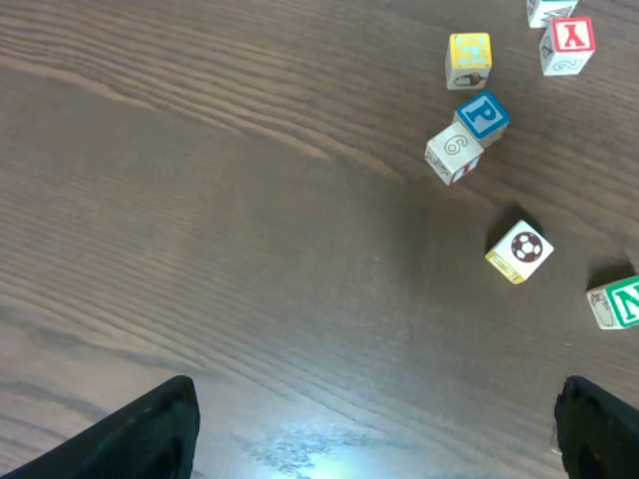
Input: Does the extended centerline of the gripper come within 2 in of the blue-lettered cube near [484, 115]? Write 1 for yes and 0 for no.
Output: 0
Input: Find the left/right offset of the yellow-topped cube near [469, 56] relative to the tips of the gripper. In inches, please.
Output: 2.9 in to the right
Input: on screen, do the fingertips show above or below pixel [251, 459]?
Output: above
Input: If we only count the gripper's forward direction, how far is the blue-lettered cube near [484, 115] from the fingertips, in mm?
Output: 263 mm
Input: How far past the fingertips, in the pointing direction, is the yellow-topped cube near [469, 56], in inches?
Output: 11.6 in
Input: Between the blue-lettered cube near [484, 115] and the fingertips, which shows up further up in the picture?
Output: the blue-lettered cube near [484, 115]
